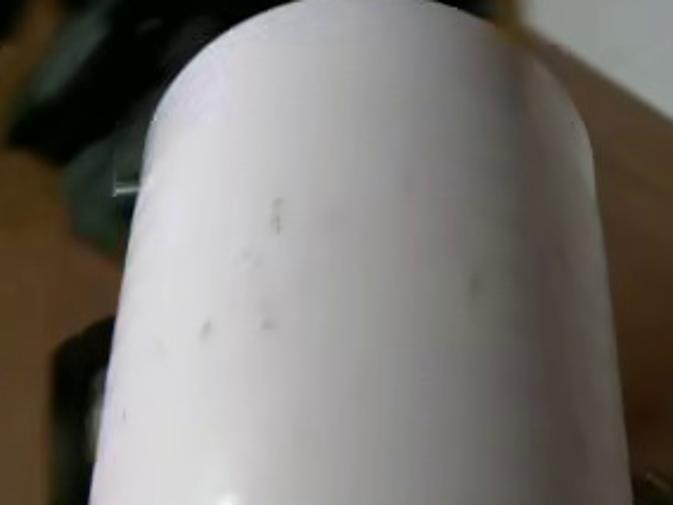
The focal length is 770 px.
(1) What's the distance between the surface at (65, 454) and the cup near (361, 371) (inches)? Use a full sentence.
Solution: The distance from the surface at (65, 454) to the cup near (361, 371) is 22.5 inches.
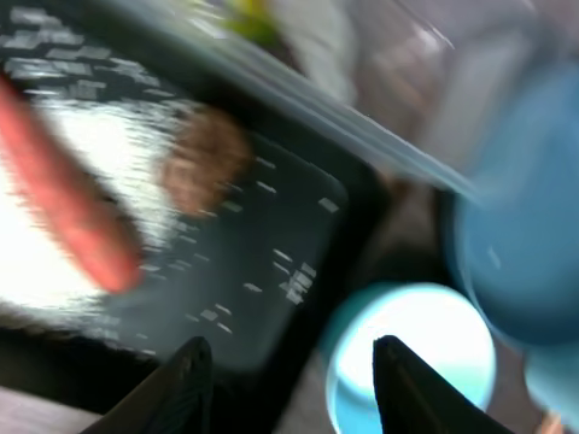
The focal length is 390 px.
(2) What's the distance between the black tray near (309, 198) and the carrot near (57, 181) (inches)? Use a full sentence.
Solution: The distance from the black tray near (309, 198) to the carrot near (57, 181) is 5.8 inches.
